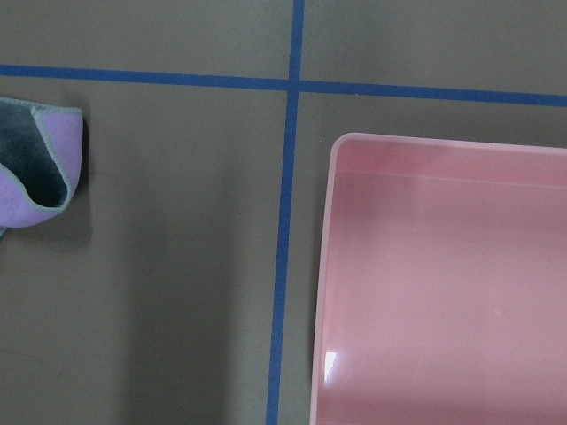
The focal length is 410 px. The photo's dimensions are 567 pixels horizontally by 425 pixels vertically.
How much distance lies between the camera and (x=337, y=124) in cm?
37.0

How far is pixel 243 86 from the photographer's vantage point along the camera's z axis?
0.373 meters

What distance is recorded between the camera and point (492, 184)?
0.364 meters

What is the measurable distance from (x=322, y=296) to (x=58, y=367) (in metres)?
0.262

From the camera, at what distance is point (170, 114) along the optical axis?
37.3cm

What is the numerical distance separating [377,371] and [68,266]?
0.291m

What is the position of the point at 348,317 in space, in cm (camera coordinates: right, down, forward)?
(5.6, 9.4, 36.1)

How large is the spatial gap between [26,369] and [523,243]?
1.503 ft

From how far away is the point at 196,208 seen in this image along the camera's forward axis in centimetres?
36.9

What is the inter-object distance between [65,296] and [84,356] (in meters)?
0.057

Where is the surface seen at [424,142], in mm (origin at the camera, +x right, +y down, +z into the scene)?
(90, -44, 263)

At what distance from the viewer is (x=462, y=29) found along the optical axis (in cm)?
37.1

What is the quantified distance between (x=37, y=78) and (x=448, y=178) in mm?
384

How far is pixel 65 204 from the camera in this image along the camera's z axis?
12.74 inches

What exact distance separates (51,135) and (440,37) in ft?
1.130

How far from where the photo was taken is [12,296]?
0.369m

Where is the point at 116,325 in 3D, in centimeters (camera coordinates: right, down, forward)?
(-15.1, 10.3, 36.7)

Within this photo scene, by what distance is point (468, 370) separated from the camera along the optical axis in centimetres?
35.8
